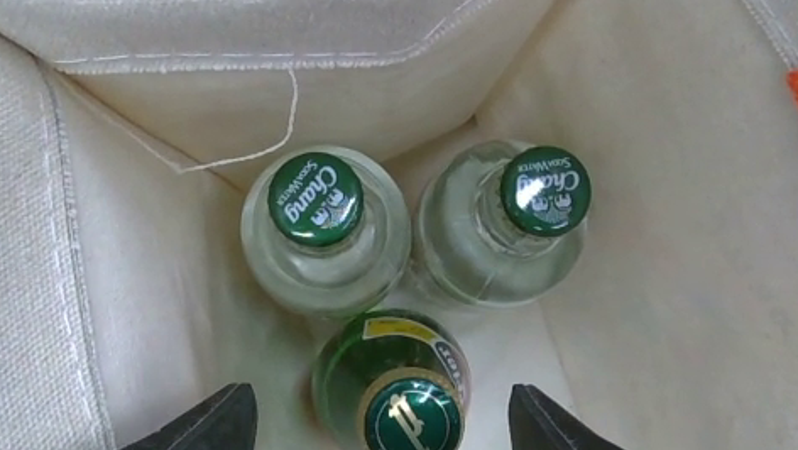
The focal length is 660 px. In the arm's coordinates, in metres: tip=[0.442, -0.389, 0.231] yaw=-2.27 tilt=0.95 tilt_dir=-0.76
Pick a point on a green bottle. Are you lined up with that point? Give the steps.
Green bottle: pixel (391, 411)
Spot straight below the gripper: (377, 394)
Offset right in the image: about 0.003 m
Offset up in the image: about -0.004 m
Image right, in the arm's axes = (cos(yaw), sin(yaw)) = (cos(-2.27), sin(-2.27)) = (-0.644, -0.765)
Image up, in the arm's axes = (-sin(yaw), cos(yaw)) = (0.765, -0.644)
Move = offset right * image right + offset up * image up = 0.003 * (-0.644, -0.765) + (-0.004) * (0.765, -0.644) = (-0.005, 0.000) m
Target = tip + move = (0.442, -0.389) + (-0.005, 0.000) = (0.437, -0.389) m
Length of the move = sqrt((-0.005)^2 + 0.000^2) = 0.005 m
Lined up (within 0.02 m)? 0.005 < 0.02, so yes
